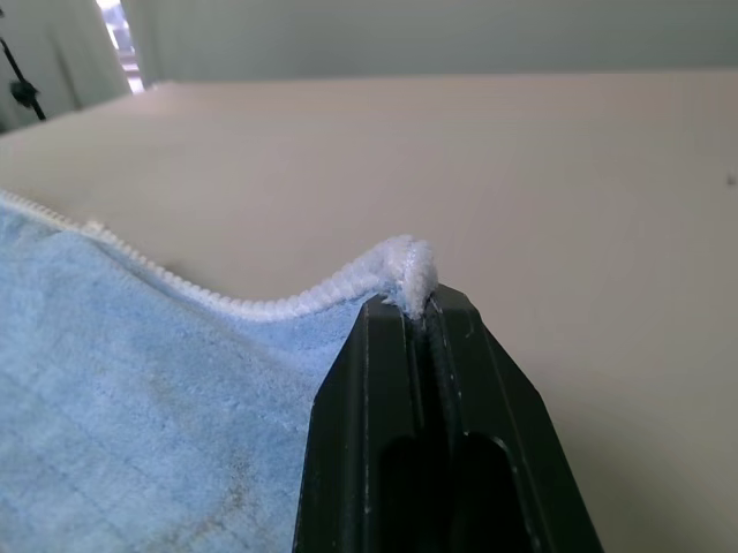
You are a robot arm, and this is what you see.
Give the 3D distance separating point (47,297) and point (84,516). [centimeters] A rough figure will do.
As the crow flies, point (47,297) to point (84,516) is 9 cm.
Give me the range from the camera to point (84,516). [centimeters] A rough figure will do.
Point (84,516) is at a depth of 10 cm.
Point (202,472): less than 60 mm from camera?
no
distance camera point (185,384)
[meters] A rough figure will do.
From the viewpoint of this photo, point (185,384) is 0.12 m away.
